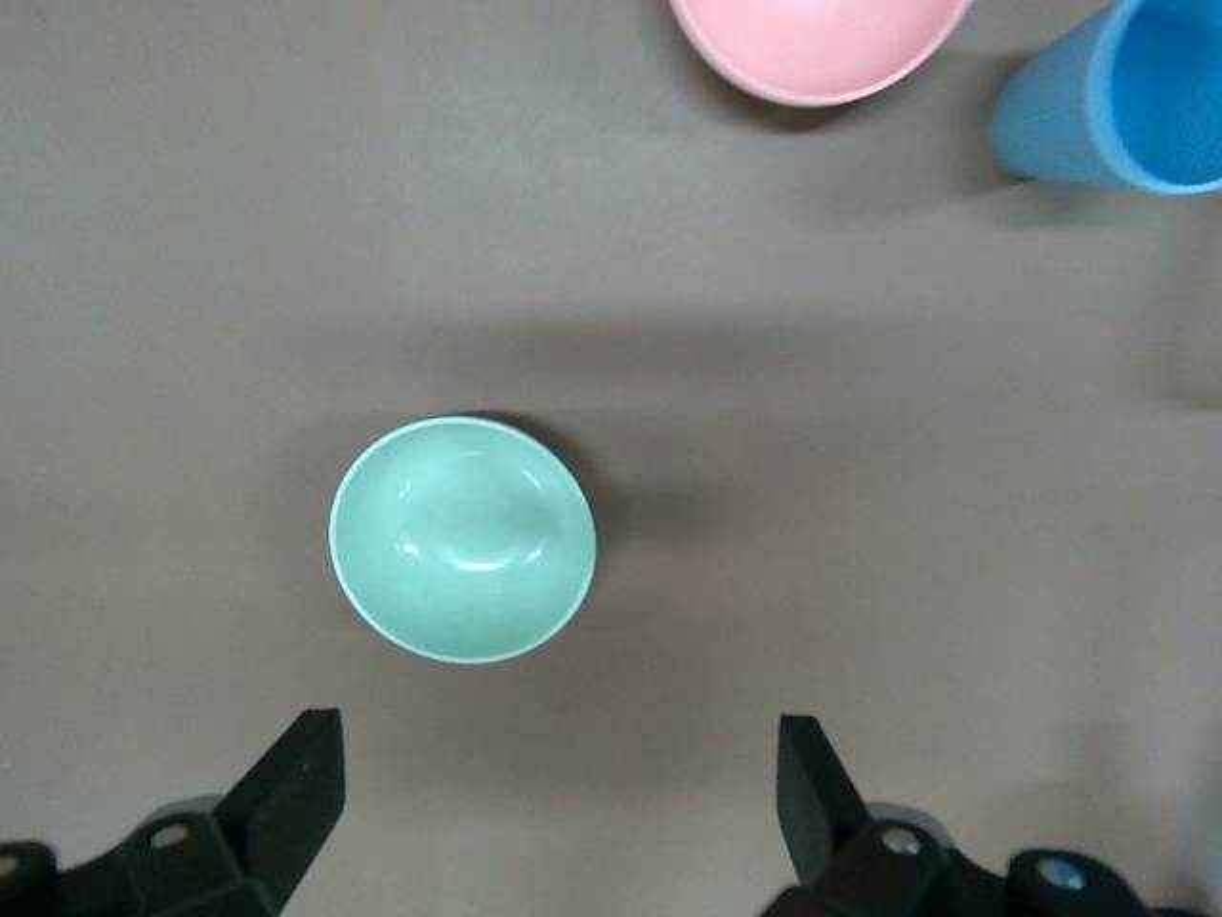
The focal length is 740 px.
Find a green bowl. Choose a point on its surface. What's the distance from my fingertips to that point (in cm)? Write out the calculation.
Where the fingertips would meet: at (567, 730), depth ≈ 16.4 cm
Green bowl: at (461, 520), depth ≈ 41.9 cm
Ahead = object depth − fingertip depth = 41.9 − 16.4 = 25.5 cm
Right of the fingertips ≈ -7.7 cm
Down from the fingertips ≈ -2.6 cm
Straight-line distance = √(ahead² + right² + down²) = √(25.5² + (-7.7)² + (-2.6)²) = 26.8 cm
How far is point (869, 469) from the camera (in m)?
0.419
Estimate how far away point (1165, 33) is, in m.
0.311
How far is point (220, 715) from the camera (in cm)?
46.4
